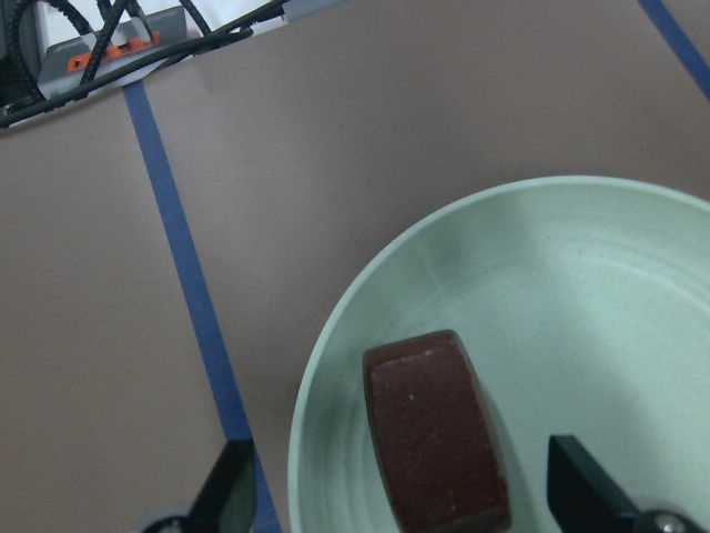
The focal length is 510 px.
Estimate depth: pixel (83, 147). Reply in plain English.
The camera sees pixel (83, 147) at a depth of 0.236 m.
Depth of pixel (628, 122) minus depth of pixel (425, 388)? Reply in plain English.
Pixel (628, 122) is farther from the camera than pixel (425, 388) by 0.072 m.
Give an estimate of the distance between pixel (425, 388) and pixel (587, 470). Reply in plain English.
The distance separating pixel (425, 388) and pixel (587, 470) is roughly 0.047 m.
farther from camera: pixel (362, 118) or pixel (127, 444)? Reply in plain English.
Given pixel (362, 118) and pixel (127, 444), the farther one from the lens is pixel (362, 118).
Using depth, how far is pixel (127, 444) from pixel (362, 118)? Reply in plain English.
The distance from pixel (127, 444) to pixel (362, 118) is 0.166 m.
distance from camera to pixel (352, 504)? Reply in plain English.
From where the picture was taken, pixel (352, 504) is about 0.173 m away.
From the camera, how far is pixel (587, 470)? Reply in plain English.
Pixel (587, 470) has a depth from the camera of 0.125 m.
